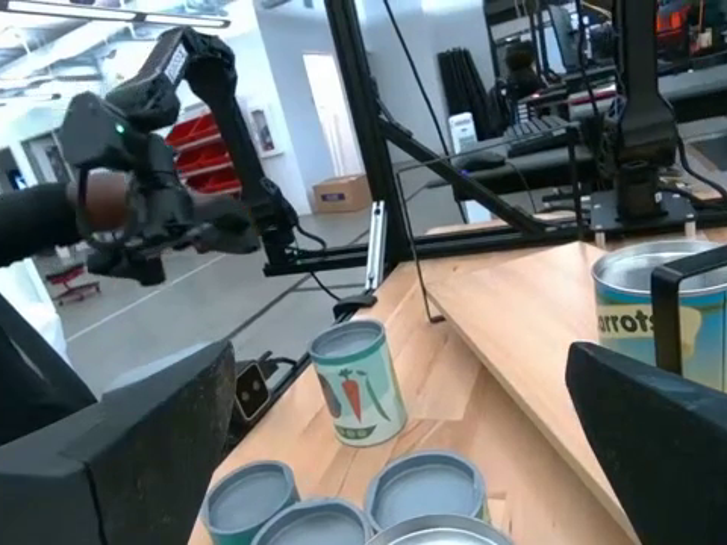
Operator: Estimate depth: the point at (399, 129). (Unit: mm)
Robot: 755 millimeters
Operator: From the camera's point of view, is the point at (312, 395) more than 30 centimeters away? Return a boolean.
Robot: True
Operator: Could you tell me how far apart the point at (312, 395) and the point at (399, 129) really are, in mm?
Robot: 446 millimeters
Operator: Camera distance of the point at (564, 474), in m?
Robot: 0.316 meters
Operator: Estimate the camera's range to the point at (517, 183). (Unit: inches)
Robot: 41.5 inches
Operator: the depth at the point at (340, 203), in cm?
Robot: 511.5 centimeters
